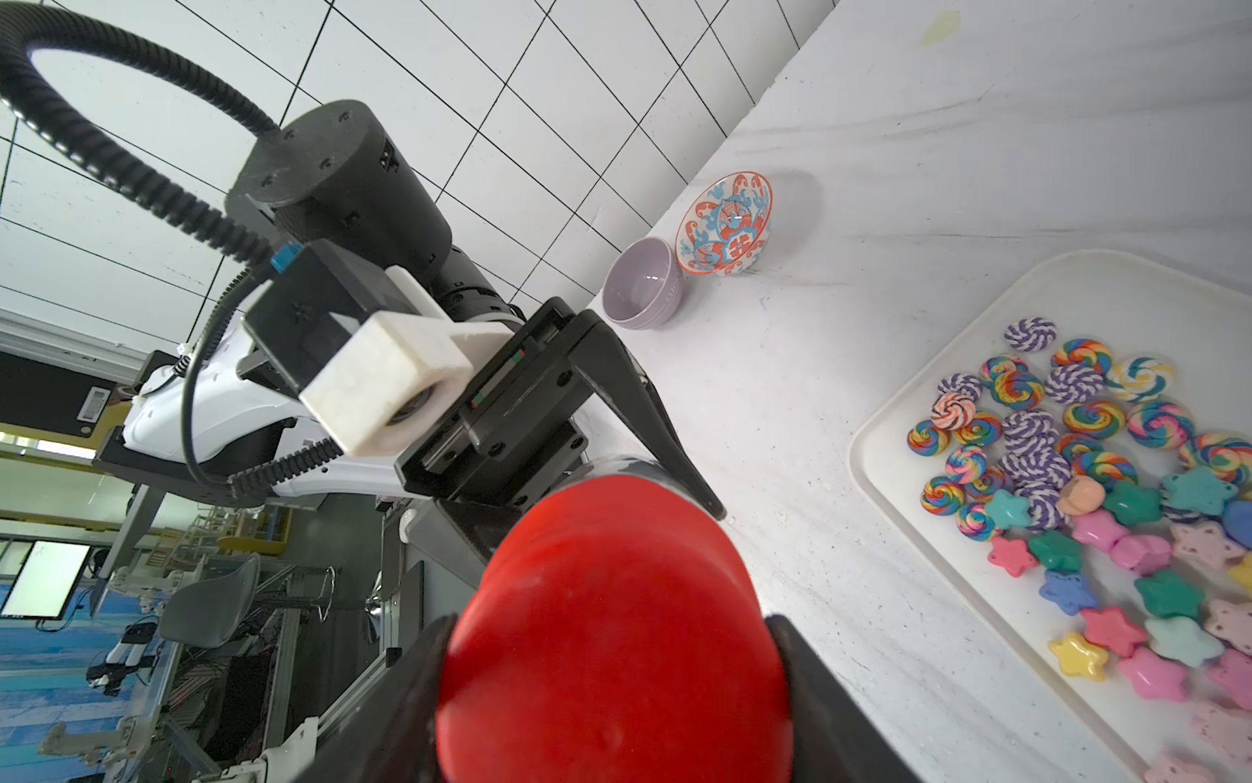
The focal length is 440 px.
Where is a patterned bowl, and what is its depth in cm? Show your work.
Location: (724, 232)
Edges: (681, 223), (769, 223)
Size in the image = 769 - 681 = 88 px
Actual size ~ 10.4 cm
Depth = focal length * actual size / size in the image = 440 * 10.4 / 88 = 52.0 cm
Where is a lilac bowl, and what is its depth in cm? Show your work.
Location: (645, 275)
Edges: (641, 239), (641, 329)
Size in the image = 329 - 239 = 90 px
Actual size ~ 11.9 cm
Depth = focal length * actual size / size in the image = 440 * 11.9 / 90 = 58.2 cm
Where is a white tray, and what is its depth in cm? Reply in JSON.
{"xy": [1115, 297], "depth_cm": 29.1}
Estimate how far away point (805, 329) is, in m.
0.44
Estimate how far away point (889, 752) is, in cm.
6.1
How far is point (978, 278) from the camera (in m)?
0.35
